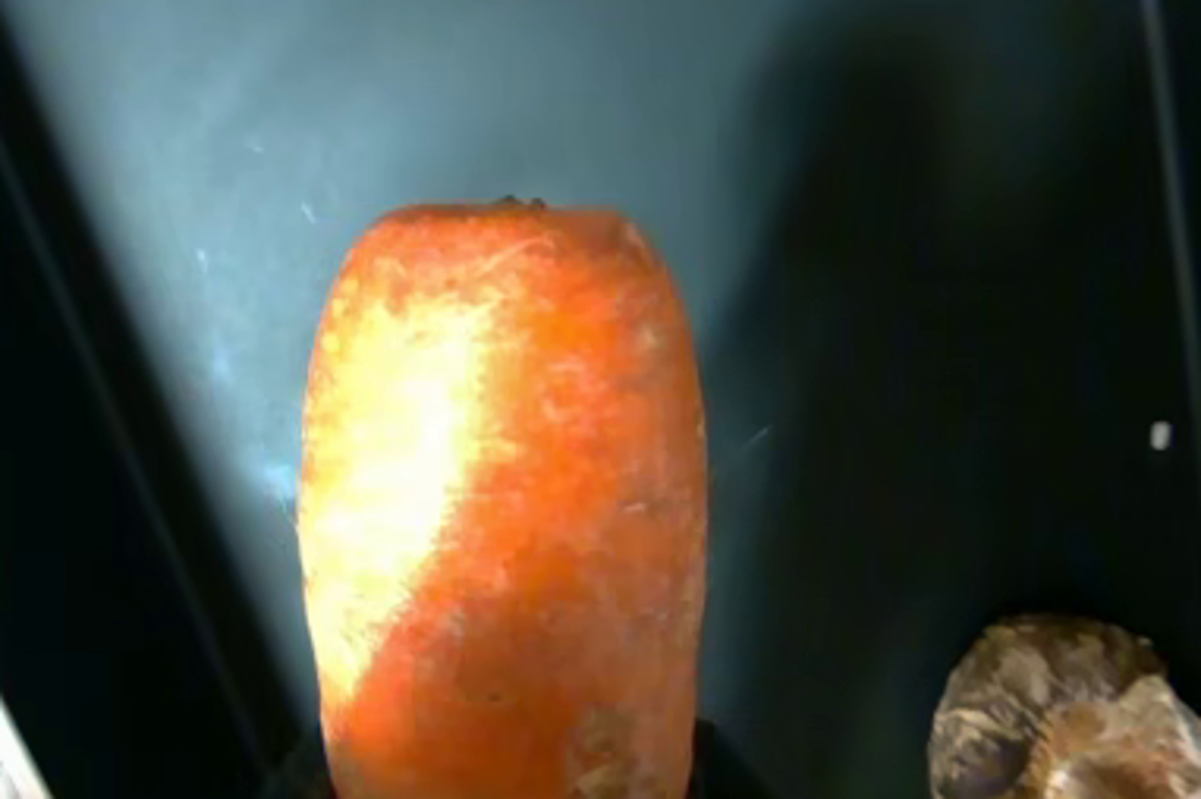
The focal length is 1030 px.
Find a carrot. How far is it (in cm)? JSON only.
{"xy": [514, 570], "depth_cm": 6.6}
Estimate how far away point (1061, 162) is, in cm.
14.5
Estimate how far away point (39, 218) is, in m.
0.160
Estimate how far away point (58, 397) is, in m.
0.160
